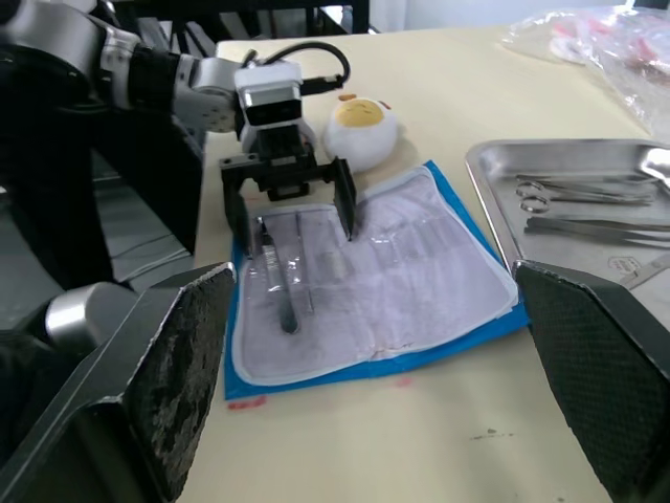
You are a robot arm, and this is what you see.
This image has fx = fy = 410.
Q1. distance from camera to the point at (307, 222)?
Options: 0.334 m | 0.904 m | 1.487 m | 0.549 m
A1. 0.334 m

Q2. Length of the straight line joining the point at (96, 330) and the point at (508, 248)?
Options: 0.204 m | 0.375 m | 0.111 m
A2. 0.375 m

Q3. Roughly how far is the point at (303, 159) from the point at (452, 259) in the actual scene?
Options: 0.082 m | 0.149 m
A3. 0.149 m

Q4. What's the camera's distance to the point at (621, 318)?
Options: 0.066 m | 0.133 m
A4. 0.066 m

Q5. Using depth, how far is the point at (621, 318) from the point at (407, 149)?
Options: 0.104 m | 0.191 m | 0.353 m
A5. 0.353 m

Q6. What is the depth value of the point at (452, 259)?
Options: 0.133 m | 0.285 m | 0.195 m | 0.417 m
A6. 0.285 m

